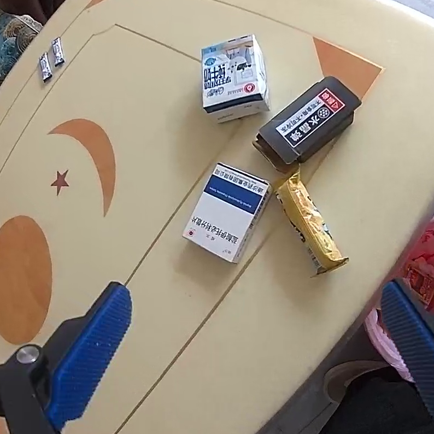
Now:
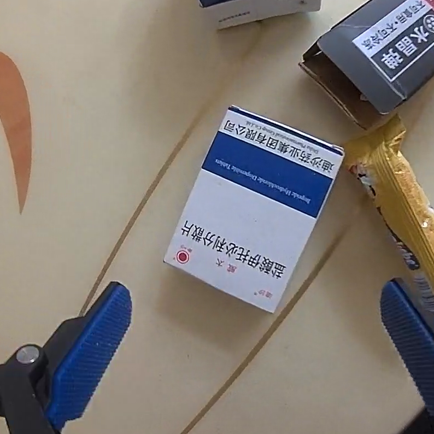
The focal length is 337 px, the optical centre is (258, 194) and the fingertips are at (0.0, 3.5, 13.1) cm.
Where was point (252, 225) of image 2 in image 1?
[224, 218]
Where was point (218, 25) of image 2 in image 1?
[218, 121]
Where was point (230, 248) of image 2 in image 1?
[213, 229]
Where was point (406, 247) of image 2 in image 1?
[297, 229]
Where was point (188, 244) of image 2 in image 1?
[194, 227]
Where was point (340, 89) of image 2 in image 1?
[269, 153]
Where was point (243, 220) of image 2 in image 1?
[220, 215]
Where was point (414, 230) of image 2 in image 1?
[300, 220]
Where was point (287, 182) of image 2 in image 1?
[241, 198]
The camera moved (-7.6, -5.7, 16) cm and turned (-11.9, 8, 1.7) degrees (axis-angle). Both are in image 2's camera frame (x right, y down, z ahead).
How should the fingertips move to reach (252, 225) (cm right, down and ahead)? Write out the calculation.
Same point in image 1: (224, 218)
Lens distortion: small
Without the rotation = (224, 218) rotated by (11.9, -8, -1.7) degrees = (175, 149)
Disparity in x = 175 − 252 = -77 px
Pixels from centre = 175 − 258 = -83 px
Depth = (focal length × move right − pixels from centre × move ahead) ÷ disparity = (337 × (-7.6) − (-83) × 16) ÷ (-77) = (-2561.2 − (-1328)) ÷ (-77) = -1233.2 ÷ (-77) = 16.0 cm
Right of the camera = (x − centre x) × depth ÷ focal length = (252 − 258) × 16.0 ÷ 337 = -0.3 cm
Down from the camera = (y − centre y) × depth ÷ focal length = (225 − 194) × 16.0 ÷ 337 = 1.5 cm
From the fingertips = (right, down, depth) − fingertips = (-0.3, 1.5, 16.0) − (0.0, 3.5, 13.1) = (-0.3, -2.0, 2.9) cm
Would the fingertips close on that exact spot? no
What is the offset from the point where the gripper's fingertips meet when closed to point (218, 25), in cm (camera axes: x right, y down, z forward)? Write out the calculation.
Same point in image 1: (218, 121)
Lens distortion: large, but it has little effect on this depth
Without the rotation = (218, 121) rotated by (11.9, -8, -1.7) degrees = (161, 42)
Disparity in x = 161 − 218 = -57 px
Pixels from centre = 161 − 258 = -97 px
Depth = (focal length × move right − pixels from centre × move ahead) ÷ disparity = (337 × (-7.6) − (-97) × 16) ÷ (-57) = (-2561.2 − (-1552)) ÷ (-57) = -1009.2 ÷ (-57) = 17.7 cm
Right of the camera ≈ -2.4 cm
Down from the camera ≈ -9.8 cm
From the fingertips = (right, down, depth) − fingertips = (-2.4, -9.8, 17.7) − (0.0, 3.5, 13.1) = (-2.4, -13.3, 4.6) cm
Would the fingertips close on that exact spot? no
